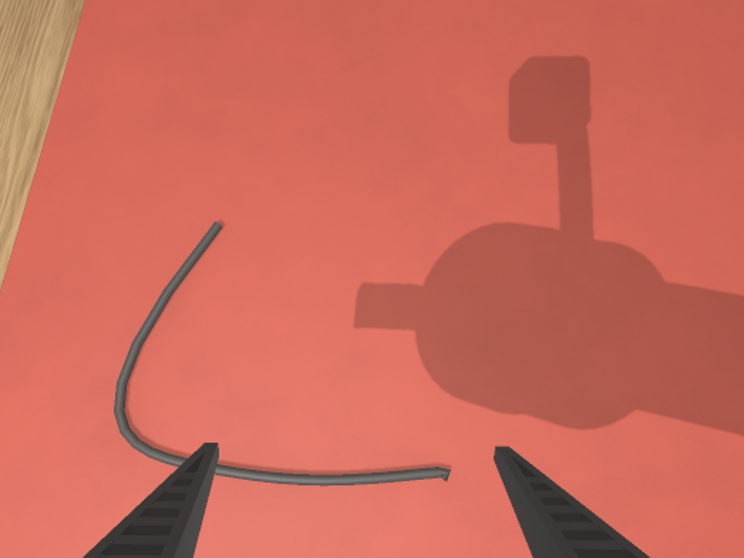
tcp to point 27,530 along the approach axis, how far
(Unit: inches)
3.8 in.
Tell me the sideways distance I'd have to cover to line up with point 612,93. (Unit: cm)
Right 16.3 cm.
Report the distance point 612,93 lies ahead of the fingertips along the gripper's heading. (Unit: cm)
23.8 cm.
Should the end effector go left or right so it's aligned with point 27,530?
Left.
